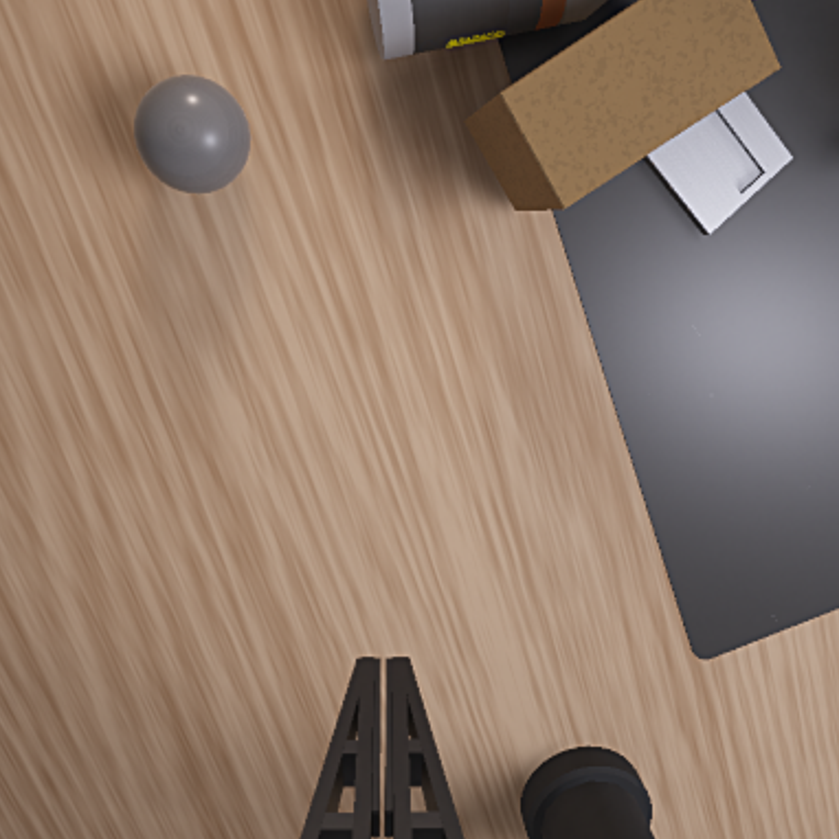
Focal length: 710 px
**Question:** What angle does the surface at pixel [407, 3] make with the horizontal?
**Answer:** 25 degrees

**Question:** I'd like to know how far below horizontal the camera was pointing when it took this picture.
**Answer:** 73 degrees

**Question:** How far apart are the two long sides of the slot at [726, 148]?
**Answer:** 18 millimeters

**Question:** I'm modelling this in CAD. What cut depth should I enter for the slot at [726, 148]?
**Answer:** 4 millimeters

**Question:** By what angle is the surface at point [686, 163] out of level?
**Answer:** 0 degrees

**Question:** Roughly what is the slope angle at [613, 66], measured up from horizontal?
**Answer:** 0 degrees

